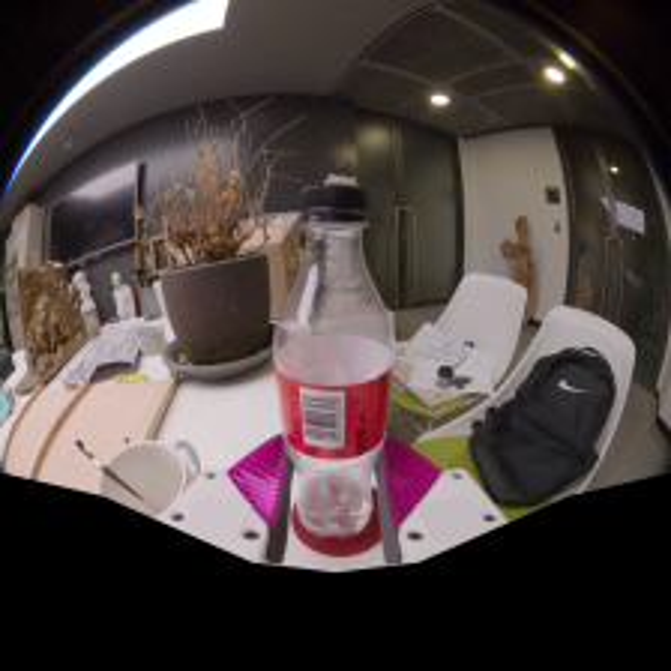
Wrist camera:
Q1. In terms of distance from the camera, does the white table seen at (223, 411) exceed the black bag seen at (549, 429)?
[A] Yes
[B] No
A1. B

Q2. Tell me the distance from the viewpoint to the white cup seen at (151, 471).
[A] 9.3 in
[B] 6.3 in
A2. B

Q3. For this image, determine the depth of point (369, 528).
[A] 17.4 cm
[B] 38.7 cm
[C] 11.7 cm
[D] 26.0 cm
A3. A

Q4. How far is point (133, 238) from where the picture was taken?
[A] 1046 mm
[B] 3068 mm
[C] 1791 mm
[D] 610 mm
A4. C

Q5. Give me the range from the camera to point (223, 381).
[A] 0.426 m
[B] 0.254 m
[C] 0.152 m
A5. A

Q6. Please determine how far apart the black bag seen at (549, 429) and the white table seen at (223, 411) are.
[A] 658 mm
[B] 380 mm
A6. A

